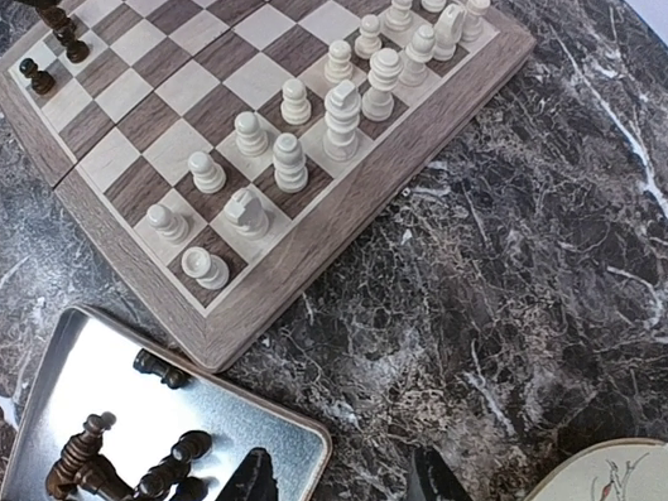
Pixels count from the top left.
(1) how far the spot at (337, 499) from the spot at (58, 454)
A) 18.0 in
B) 4.0 in
C) 10.9 in
D) 6.6 in
Solution: D) 6.6 in
(2) the depth at the spot at (120, 463)?
A) 4.4 in
B) 2.4 in
C) 1.3 in
D) 8.1 in
Solution: D) 8.1 in
(3) Estimate depth: the spot at (124, 439).
A) 5.5 in
B) 8.2 in
C) 3.7 in
Solution: B) 8.2 in
(4) Check whether the distance from the camera to the spot at (337, 499) is below 10 in.
A) Yes
B) No
Solution: A) Yes
(5) Does the spot at (58, 454) lie beyond 14 in of the camera?
A) No
B) Yes
Solution: A) No
(6) Does the spot at (197, 442) fall at a range of less than 16 in from the camera?
A) No
B) Yes
Solution: B) Yes
(7) Where along the depth axis is the spot at (480, 458), counting from the camera?
A) 8.4 in
B) 4.3 in
C) 16.4 in
Solution: A) 8.4 in
(8) Give me the range from the camera to the spot at (380, 396).
A) 4.4 in
B) 8.7 in
Solution: B) 8.7 in
